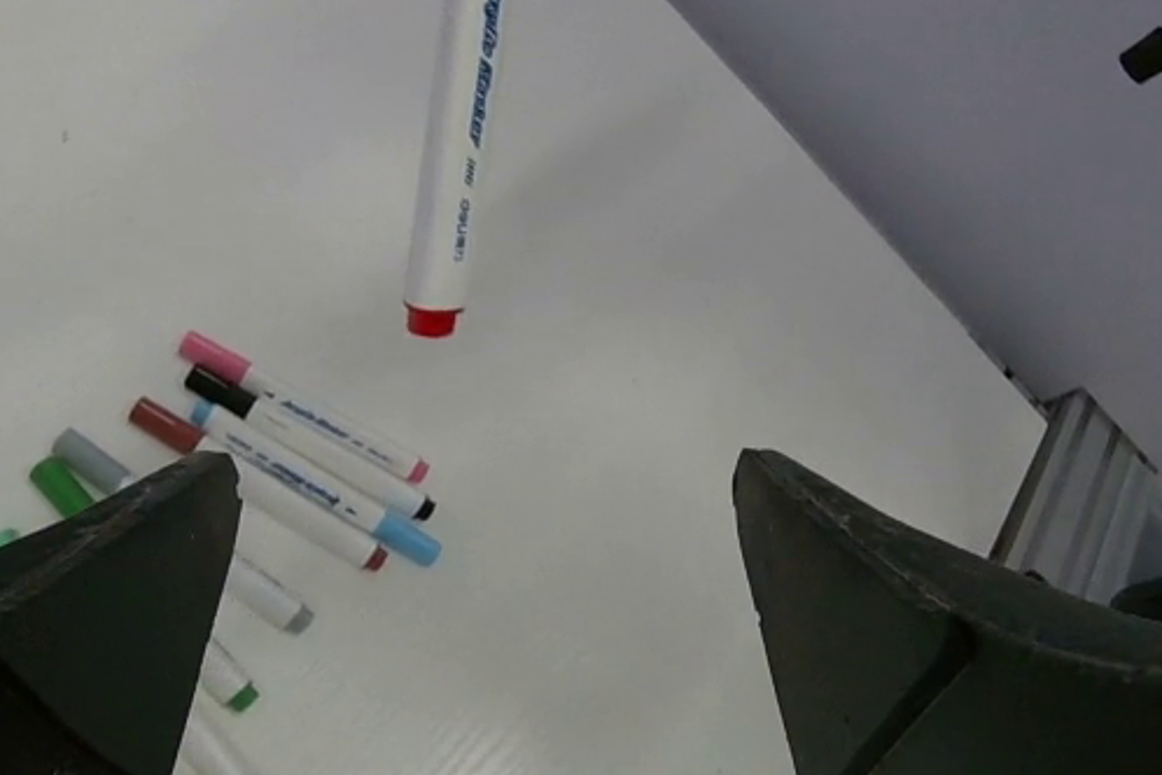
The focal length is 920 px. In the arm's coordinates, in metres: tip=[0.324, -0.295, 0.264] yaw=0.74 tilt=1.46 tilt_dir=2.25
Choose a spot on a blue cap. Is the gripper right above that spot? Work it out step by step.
Blue cap: pixel (397, 533)
Going straight down, the gripper lands at: (221, 725)
Offset right in the picture ~ 0.061 m
Offset up in the picture ~ 0.082 m
Picture right, in the arm's axes = (cos(yaw), sin(yaw)) = (cos(0.74), sin(0.74)) = (0.738, 0.674)
Picture up, in the arm's axes = (-sin(yaw), cos(yaw)) = (-0.674, 0.738)
Move = offset right * picture right + offset up * picture up = 0.061 * (0.738, 0.674) + 0.082 * (-0.674, 0.738) = (-0.010, 0.102) m
Goal = tip + move = (0.324, -0.295) + (-0.010, 0.102) = (0.314, -0.193) m
Distance to move = sqrt((-0.010)**2 + 0.102**2) = 0.102 m
Lined up (within 0.02 m)? 0.102 >= 0.02, so no
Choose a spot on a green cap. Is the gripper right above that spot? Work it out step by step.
Green cap: pixel (54, 479)
Going straight down, the gripper lands at: (221, 725)
Offset right in the picture ~ -0.077 m
Offset up in the picture ~ 0.081 m
Picture right, in the arm's axes = (cos(yaw), sin(yaw)) = (cos(0.74), sin(0.74)) = (0.738, 0.674)
Picture up, in the arm's axes = (-sin(yaw), cos(yaw)) = (-0.674, 0.738)
Move = offset right * picture right + offset up * picture up = -0.077 * (0.738, 0.674) + 0.081 * (-0.674, 0.738) = (-0.111, 0.008) m
Goal = tip + move = (0.324, -0.295) + (-0.111, 0.008) = (0.213, -0.287) m
Distance to move = sqrt((-0.111)**2 + 0.008**2) = 0.111 m
Lined up (within 0.02 m)? 0.111 >= 0.02, so no
